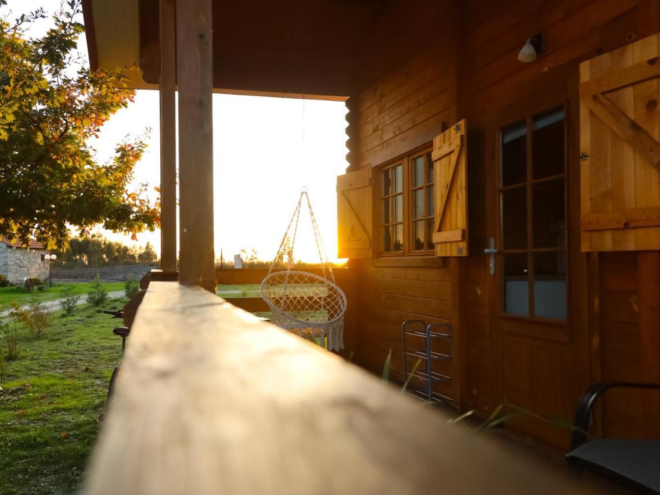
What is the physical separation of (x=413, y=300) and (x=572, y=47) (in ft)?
8.39

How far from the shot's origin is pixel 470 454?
225mm

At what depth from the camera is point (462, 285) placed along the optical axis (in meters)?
3.94

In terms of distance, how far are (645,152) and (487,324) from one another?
1.73 metres

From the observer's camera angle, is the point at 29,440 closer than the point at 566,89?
No

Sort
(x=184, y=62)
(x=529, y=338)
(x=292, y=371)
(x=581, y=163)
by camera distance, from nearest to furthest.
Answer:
(x=292, y=371), (x=184, y=62), (x=581, y=163), (x=529, y=338)

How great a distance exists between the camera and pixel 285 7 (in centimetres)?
540

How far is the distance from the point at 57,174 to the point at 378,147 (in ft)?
10.7

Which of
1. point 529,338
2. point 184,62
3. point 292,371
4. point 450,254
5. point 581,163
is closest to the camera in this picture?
point 292,371

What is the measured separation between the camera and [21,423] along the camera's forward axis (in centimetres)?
477

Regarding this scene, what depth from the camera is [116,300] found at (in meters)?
12.9

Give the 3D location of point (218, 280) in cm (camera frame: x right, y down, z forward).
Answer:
(-119, 35, 569)

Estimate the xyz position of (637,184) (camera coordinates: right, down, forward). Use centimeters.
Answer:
(132, -27, 228)

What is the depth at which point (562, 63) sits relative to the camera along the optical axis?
299cm

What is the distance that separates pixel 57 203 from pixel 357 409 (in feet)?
19.1

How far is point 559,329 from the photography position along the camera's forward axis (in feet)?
9.78

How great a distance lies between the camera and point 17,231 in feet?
18.4

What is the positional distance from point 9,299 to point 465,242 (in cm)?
1325

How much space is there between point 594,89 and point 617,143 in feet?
0.95

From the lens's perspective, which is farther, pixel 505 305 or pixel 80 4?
pixel 80 4

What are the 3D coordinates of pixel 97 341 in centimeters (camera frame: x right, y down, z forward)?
(-368, 149, 845)

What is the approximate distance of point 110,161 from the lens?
639cm

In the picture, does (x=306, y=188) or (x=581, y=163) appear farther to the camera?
(x=306, y=188)
